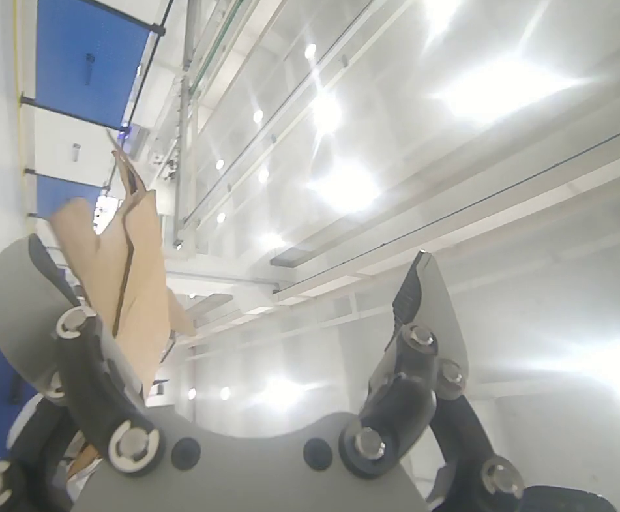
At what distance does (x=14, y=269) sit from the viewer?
2.90 inches

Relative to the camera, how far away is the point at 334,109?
15.954 feet

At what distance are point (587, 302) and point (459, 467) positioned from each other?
4443 mm

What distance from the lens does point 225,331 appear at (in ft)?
24.916

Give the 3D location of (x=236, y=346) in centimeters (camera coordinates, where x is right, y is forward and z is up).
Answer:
(-176.9, 748.6, -218.3)

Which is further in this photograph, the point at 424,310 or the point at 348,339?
the point at 348,339

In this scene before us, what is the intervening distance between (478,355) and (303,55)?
196.33 inches

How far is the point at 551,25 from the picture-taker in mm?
3006

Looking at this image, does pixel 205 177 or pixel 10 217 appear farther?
pixel 205 177

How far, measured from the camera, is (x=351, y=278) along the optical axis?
588.2 centimetres

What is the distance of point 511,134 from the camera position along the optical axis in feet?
11.805

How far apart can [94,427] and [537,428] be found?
4700mm

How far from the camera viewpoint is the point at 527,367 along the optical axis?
12.554 feet

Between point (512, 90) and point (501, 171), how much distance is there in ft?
2.866

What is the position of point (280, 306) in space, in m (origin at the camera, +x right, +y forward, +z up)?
(-0.662, 6.965, -1.121)

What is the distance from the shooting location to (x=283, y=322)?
690.4 centimetres

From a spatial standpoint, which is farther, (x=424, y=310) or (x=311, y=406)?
(x=311, y=406)
